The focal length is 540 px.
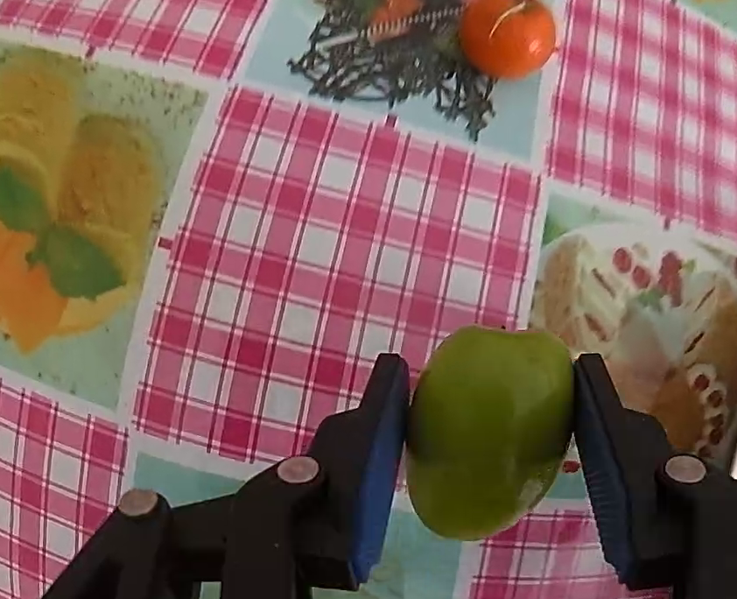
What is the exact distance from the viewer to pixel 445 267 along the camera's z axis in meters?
0.18

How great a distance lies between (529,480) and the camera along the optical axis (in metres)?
0.11

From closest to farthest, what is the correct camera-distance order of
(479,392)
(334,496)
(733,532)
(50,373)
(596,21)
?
1. (733,532)
2. (334,496)
3. (479,392)
4. (50,373)
5. (596,21)

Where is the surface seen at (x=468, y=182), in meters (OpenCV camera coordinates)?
(0.036, -0.042, 0.189)

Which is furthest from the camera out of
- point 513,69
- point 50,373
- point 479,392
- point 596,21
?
point 596,21

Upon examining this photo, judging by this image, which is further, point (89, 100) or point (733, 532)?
point (89, 100)

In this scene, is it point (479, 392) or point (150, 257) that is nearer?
point (479, 392)

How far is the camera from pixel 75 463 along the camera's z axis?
6.22 inches

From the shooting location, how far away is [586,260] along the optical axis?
19.2 centimetres

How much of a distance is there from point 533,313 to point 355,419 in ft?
0.35

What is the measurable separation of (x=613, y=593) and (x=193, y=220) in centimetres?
21.1

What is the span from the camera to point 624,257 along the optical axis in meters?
0.20

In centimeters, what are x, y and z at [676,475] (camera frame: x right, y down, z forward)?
(4.8, 3.0, 7.3)

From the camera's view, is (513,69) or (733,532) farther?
(513,69)

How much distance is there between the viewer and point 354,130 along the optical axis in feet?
0.61

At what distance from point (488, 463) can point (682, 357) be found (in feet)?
0.45

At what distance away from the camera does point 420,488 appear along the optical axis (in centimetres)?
11.7

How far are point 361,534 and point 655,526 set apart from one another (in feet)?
0.15

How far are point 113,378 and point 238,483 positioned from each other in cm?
5.3

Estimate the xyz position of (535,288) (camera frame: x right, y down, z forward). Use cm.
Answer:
(6.0, -0.3, 18.9)

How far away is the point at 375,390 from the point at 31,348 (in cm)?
12.9

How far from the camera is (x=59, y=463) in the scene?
157 mm

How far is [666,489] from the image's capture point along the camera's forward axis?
7.2 centimetres
